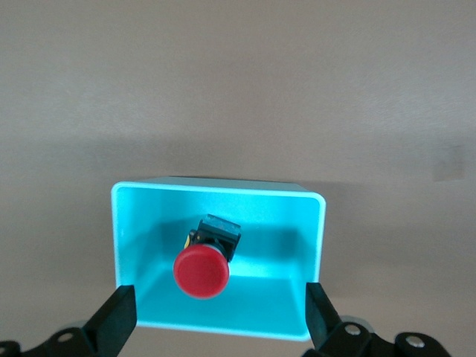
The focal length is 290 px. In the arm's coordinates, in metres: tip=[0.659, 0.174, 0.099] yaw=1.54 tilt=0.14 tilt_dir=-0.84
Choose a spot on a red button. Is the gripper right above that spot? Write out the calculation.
Red button: at (201, 271)
Spot straight below the gripper: (236, 243)
Error right in the image: about -0.020 m
Error up in the image: about -0.005 m
Image right, in the arm's axes = (cos(yaw), sin(yaw)) = (cos(1.54), sin(1.54)) = (0.031, 1.000)
Image up, in the arm's axes = (-sin(yaw), cos(yaw)) = (-1.000, 0.031)
Move = error right * image right + error up * image up = -0.020 * (0.031, 1.000) + (-0.005) * (-1.000, 0.031) = (0.004, -0.020) m
Goal = tip + move = (0.659, 0.174) + (0.004, -0.020) = (0.663, 0.154) m
Length of the move = sqrt(0.004^2 + (-0.020)^2) = 0.02040 m
Lined up (within 0.02 m)? 0.02040 >= 0.02, so no
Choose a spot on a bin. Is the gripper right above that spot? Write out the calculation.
Bin: at (219, 190)
Spot straight below the gripper: (236, 243)
Error right in the image: about -0.009 m
Error up in the image: about 0.049 m
Image right, in the arm's axes = (cos(yaw), sin(yaw)) = (cos(1.54), sin(1.54)) = (0.031, 1.000)
Image up, in the arm's axes = (-sin(yaw), cos(yaw)) = (-1.000, 0.031)
Move = error right * image right + error up * image up = -0.009 * (0.031, 1.000) + 0.049 * (-1.000, 0.031) = (-0.049, -0.007) m
Goal = tip + move = (0.659, 0.174) + (-0.049, -0.007) = (0.610, 0.167) m
Length of the move = sqrt((-0.049)^2 + (-0.007)^2) = 0.049 m
Lined up (within 0.02 m)? 0.049 >= 0.02, so no
